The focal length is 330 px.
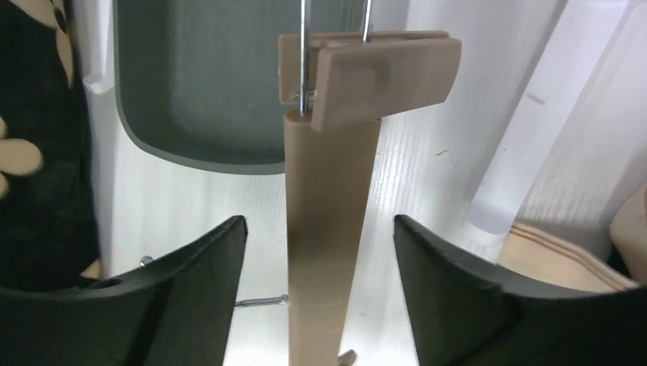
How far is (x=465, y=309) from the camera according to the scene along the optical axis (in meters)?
0.07

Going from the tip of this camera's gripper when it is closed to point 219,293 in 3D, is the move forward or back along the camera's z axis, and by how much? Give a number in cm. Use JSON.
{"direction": "back", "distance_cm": 4.2}

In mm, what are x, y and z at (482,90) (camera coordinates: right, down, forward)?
(116, -68, 236)

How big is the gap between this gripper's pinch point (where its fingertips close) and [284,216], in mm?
184

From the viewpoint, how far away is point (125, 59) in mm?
330

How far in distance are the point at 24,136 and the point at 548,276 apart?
1.738ft

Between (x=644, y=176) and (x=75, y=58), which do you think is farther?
(x=75, y=58)

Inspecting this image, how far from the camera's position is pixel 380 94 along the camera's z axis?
0.10m

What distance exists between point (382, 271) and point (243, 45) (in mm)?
254

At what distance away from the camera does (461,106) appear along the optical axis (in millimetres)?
243

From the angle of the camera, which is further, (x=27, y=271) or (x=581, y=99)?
(x=27, y=271)

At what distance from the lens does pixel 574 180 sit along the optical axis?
0.22 m

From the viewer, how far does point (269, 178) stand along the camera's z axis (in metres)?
0.33

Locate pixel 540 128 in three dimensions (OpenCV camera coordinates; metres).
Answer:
(0.138, -0.035, 0.206)

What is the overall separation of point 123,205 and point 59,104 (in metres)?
0.15

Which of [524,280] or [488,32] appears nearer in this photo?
[524,280]

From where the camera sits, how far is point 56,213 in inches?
16.54

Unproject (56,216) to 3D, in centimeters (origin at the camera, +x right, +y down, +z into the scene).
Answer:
(-34.2, 4.1, 42.1)

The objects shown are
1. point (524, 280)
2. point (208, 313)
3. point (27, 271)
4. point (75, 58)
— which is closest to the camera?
point (524, 280)

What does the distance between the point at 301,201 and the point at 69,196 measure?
18.09 inches

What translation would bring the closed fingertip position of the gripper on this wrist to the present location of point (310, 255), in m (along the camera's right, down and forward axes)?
(-0.003, 0.012, -0.016)

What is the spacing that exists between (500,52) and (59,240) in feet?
1.76

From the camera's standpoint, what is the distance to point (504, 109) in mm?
231

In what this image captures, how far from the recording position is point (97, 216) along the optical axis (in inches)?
19.06

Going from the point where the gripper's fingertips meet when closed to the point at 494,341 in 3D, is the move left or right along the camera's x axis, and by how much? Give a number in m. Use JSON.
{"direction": "right", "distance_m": 0.034}

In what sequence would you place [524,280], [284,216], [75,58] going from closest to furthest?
1. [524,280]
2. [284,216]
3. [75,58]

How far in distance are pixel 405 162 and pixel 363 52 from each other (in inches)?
7.33
